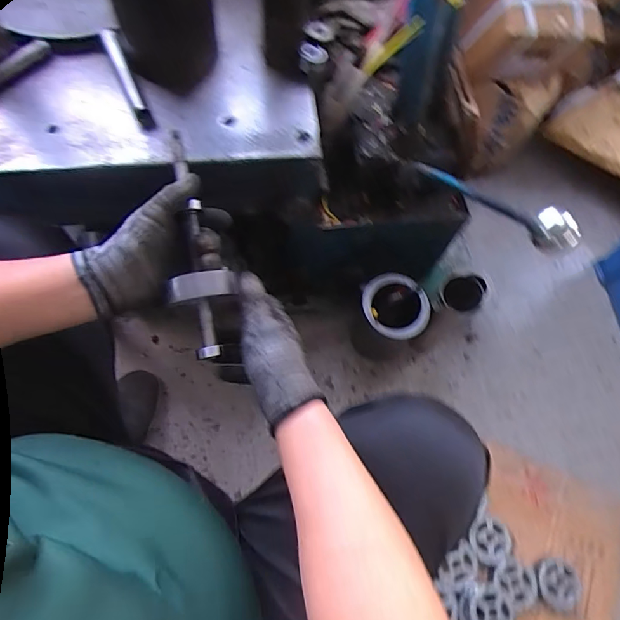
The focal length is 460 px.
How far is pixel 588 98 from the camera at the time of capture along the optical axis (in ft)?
3.619

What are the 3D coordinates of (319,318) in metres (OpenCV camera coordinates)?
(0.020, 0.017, 0.967)

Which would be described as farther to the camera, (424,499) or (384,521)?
(424,499)

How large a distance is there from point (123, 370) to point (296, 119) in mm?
602

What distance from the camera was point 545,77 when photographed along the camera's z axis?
1.024 m

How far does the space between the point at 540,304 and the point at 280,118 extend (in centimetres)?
74.3

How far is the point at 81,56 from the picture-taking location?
0.631 m

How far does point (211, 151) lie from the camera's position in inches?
23.48

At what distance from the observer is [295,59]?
678mm

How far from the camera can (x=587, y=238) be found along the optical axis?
110.6 centimetres

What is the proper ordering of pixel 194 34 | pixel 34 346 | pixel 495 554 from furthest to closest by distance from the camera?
pixel 495 554
pixel 194 34
pixel 34 346

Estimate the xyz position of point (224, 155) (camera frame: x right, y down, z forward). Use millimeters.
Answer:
(-110, -198, 585)

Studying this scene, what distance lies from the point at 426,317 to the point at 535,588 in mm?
512

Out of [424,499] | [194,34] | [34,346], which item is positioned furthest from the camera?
[194,34]

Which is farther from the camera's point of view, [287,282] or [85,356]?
[287,282]

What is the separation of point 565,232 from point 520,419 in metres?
0.736

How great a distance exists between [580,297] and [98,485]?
3.484 ft

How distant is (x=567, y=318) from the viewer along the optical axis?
3.392 feet

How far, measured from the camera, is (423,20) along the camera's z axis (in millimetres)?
606

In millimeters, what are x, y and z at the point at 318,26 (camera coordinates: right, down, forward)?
(11, -391, 628)

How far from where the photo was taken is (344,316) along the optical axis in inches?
38.40

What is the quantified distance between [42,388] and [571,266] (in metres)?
1.085

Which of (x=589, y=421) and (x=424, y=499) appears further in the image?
(x=589, y=421)
